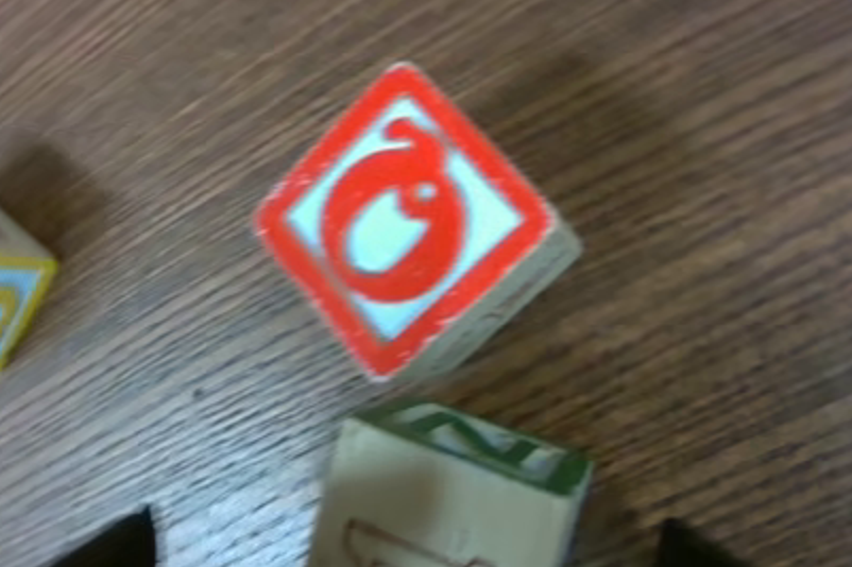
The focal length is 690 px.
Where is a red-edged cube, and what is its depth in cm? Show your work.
Position in the image: (406, 226)
Opposite edges: (320, 314), (496, 150)
Size in the image = sqrt((496 - 320)**2 + (314 - 150)**2) = 241 px
Physical size ~ 3.1 cm
Depth = focal length * physical size / size in the image = 690 * 3.1 / 241 = 8.9 cm
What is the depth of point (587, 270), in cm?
10.9
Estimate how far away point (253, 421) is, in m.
0.128
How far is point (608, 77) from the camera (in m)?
0.109
